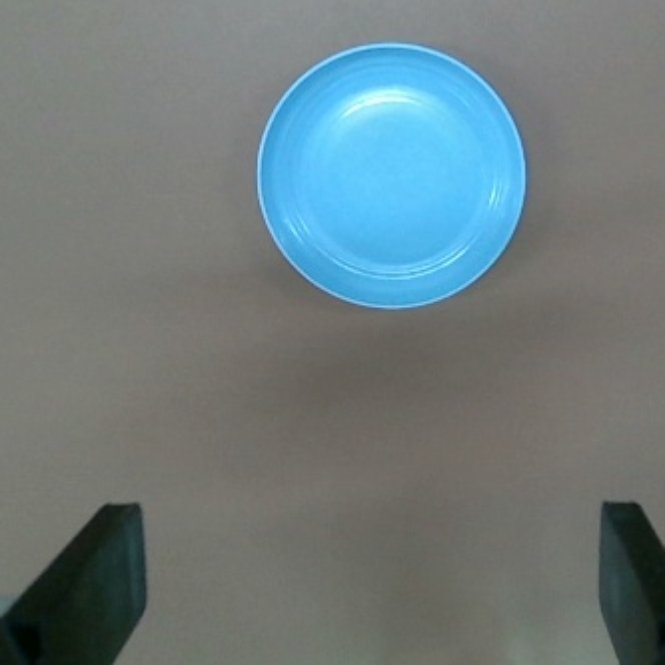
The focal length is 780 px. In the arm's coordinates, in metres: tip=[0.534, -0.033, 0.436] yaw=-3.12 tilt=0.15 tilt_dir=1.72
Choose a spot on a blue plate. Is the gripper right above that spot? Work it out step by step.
Blue plate: pixel (392, 152)
Going straight down, the gripper lands at: (398, 176)
Gap right in the picture ≈ -0.005 m
Gap up in the picture ≈ 0.018 m
Picture right, in the arm's axes = (cos(yaw), sin(yaw)) = (cos(-3.12), sin(-3.12)) = (-1.000, -0.022)
Picture up, in the arm's axes = (-sin(yaw), cos(yaw)) = (0.022, -1.000)
Move = gap right * picture right + gap up * picture up = -0.005 * (-1.000, -0.022) + 0.018 * (0.022, -1.000) = (0.005, -0.018) m
Target = tip + move = (0.534, -0.033) + (0.005, -0.018) = (0.539, -0.051) m
Length of the move = sqrt(0.005^2 + (-0.018)^2) = 0.019 m
Lined up (within 0.02 m)? 0.019 < 0.02, so yes
